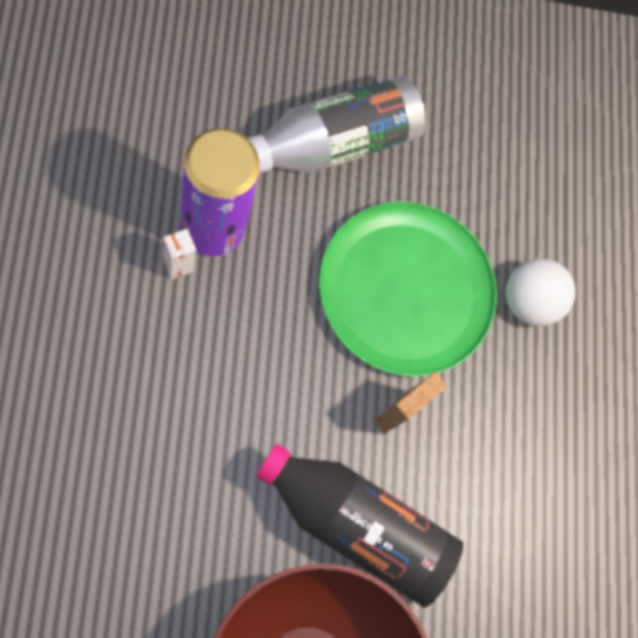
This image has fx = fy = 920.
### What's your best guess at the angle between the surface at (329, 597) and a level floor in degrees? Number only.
45

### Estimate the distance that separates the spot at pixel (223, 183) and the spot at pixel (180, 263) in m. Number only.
0.106

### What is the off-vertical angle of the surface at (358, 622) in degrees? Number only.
50

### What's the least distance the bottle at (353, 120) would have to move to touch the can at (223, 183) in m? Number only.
0.026

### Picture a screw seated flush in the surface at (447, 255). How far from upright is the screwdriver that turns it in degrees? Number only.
1

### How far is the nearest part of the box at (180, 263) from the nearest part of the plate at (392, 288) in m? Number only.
0.103

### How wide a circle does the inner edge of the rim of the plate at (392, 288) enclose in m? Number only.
0.150

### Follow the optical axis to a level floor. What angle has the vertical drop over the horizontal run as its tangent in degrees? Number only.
72

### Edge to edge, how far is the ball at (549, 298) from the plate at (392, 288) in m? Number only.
0.008

